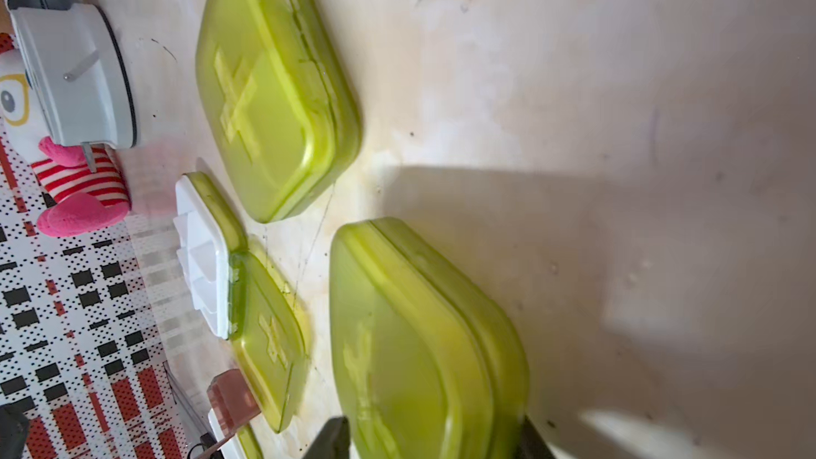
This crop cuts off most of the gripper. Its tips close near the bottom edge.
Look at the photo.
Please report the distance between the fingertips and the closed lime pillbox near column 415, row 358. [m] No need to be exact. 0.03 meters
